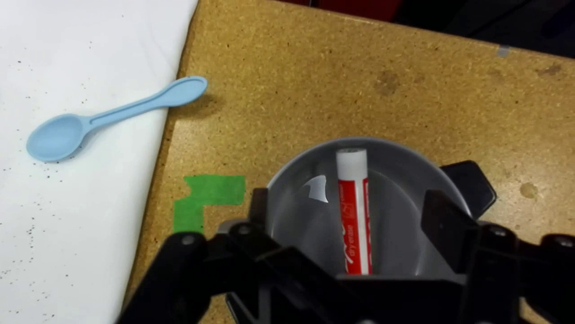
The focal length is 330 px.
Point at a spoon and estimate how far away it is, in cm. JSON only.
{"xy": [55, 140], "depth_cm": 24.8}
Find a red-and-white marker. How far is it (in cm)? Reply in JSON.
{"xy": [350, 156], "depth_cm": 18.4}
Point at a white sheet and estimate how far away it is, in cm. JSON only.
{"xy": [90, 52], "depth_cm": 26.1}
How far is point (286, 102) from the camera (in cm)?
24.9
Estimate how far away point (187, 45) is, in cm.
26.1
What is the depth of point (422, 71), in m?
0.247
